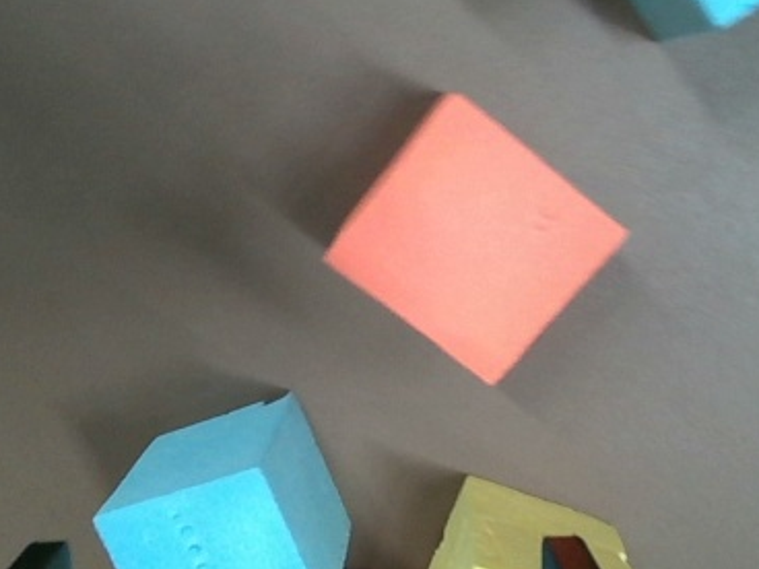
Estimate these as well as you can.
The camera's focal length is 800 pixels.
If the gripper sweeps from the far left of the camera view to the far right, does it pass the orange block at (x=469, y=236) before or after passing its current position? After.
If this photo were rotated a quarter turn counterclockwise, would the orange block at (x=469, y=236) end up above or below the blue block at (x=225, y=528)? Above.
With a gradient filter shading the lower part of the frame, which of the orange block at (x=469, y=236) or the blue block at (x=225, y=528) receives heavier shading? The blue block.
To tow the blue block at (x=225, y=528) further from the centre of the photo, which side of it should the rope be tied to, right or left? Left.
